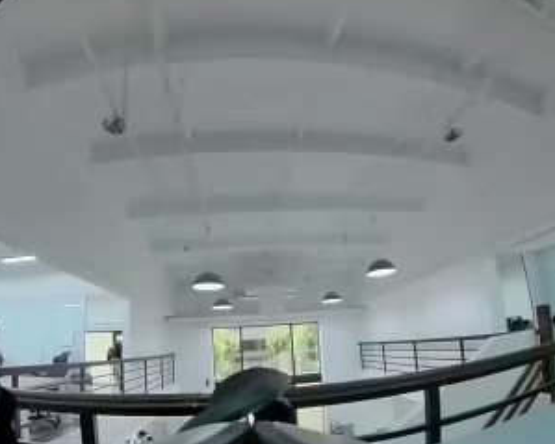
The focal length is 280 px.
Of pixel column 86, row 229 and pixel column 418, row 344, the lower depth value goes to pixel column 86, row 229.
Of pixel column 270, row 177 and pixel column 88, row 112, the lower depth value goes to pixel column 88, row 112.
Of pixel column 208, row 143 and pixel column 125, row 205, the lower depth value goes to pixel column 208, row 143.
